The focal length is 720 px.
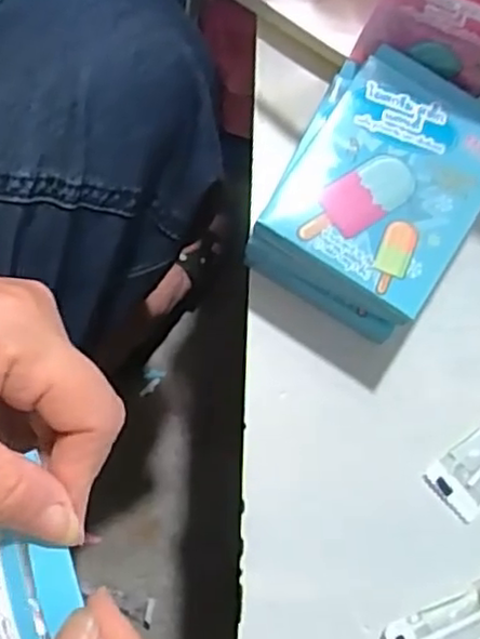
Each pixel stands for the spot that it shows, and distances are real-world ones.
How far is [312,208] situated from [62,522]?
0.179m

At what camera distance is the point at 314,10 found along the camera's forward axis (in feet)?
1.368

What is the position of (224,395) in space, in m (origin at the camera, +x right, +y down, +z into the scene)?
(-0.018, 0.083, 0.799)

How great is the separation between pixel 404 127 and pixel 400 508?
0.187 meters

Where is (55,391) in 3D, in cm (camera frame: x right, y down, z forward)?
(-5.6, 2.2, 22.0)

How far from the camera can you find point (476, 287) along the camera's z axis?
1.302ft

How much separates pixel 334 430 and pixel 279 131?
0.166 meters

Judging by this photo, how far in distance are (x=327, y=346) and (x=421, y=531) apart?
101mm

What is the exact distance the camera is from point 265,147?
400 mm

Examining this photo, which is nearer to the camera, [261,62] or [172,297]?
[261,62]

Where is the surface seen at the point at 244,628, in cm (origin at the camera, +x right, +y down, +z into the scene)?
(0.2, 14.7, 35.3)

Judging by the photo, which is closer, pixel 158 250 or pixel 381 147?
pixel 381 147

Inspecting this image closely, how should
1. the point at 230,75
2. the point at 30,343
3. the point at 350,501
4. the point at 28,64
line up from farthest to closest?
the point at 230,75 > the point at 350,501 > the point at 28,64 > the point at 30,343

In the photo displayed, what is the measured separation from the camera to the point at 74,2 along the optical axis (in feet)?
1.097

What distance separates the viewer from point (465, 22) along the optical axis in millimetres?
328

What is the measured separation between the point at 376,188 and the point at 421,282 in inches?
1.89

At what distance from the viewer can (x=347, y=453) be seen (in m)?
0.376

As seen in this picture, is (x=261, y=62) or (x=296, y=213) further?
(x=261, y=62)

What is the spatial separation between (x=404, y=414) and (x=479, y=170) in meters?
0.127

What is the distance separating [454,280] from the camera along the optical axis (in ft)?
1.303

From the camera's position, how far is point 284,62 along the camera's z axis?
410 mm

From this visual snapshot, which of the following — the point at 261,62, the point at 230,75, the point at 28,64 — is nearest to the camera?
the point at 28,64

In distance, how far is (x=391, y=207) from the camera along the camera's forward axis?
1.098 feet
